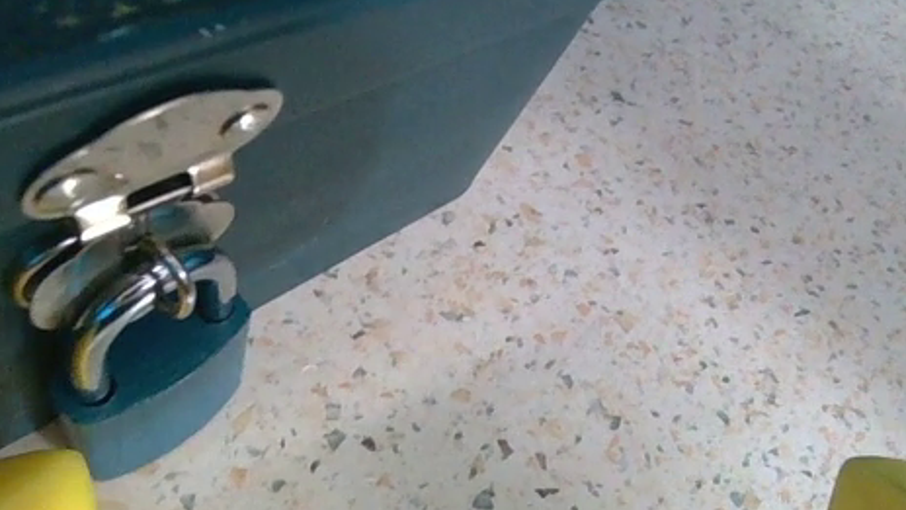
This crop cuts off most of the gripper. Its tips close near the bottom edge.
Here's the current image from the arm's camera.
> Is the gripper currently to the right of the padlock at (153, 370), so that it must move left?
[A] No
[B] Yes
[B]
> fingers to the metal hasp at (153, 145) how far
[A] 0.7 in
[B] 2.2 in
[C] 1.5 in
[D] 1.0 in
[B]
